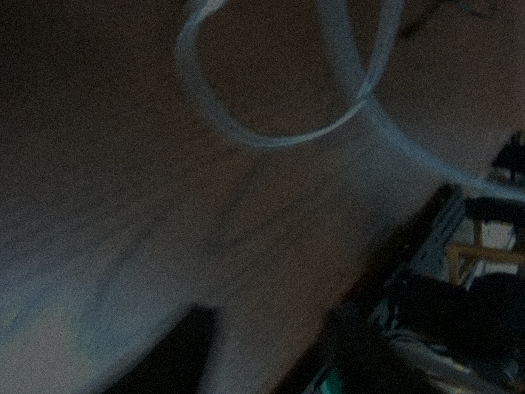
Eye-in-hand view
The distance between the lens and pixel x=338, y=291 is 14.4 inches.
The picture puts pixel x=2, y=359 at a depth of 7.2 inches.
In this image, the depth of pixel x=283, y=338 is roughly 12.5 inches.
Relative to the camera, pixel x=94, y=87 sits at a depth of 7.8 inches.
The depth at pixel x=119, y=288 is 8.6 inches.
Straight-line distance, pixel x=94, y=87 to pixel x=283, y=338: 9.8 inches.
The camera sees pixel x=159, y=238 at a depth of 9.1 inches.
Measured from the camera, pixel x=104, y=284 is 8.3 inches away.
